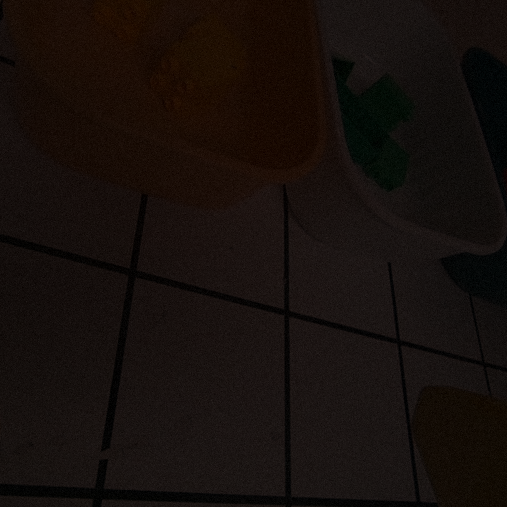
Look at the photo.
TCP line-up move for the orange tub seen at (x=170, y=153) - Left 0.6 inches / up 1.2 inches
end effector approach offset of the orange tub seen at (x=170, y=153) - 4.4 inches
